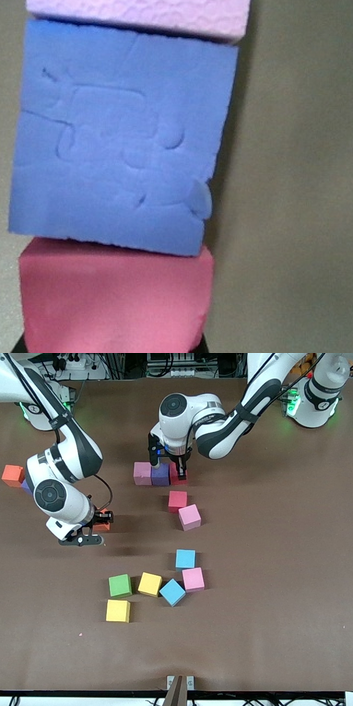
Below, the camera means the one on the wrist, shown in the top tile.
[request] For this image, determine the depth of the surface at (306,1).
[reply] 18.0 centimetres
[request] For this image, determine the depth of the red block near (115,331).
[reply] 12.4 centimetres
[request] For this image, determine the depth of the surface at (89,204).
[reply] 12.2 centimetres
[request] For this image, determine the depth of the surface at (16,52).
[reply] 17.0 centimetres
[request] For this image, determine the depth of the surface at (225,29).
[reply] 11.9 centimetres
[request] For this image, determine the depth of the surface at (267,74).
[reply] 18.2 centimetres
